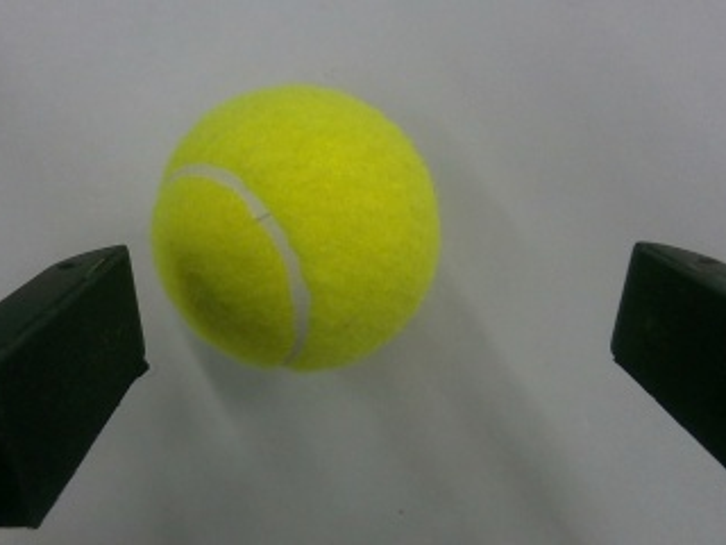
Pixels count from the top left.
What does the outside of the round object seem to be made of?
It seems to be covered in fuzzy felt.
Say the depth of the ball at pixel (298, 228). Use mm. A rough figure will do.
89
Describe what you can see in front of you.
A bright yellow-green tennis ball with a curved white seam rests on a plain, pale grey surface. Your two dark gripper fingers show at the left and right edges of the view, with the ball nearer the left one. Soft shadows fall across the surface around it.
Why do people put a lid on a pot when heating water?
A lid keeps heat and steam in, so the water boils sooner.
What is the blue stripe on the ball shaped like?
The stripe is white, and it's curved.
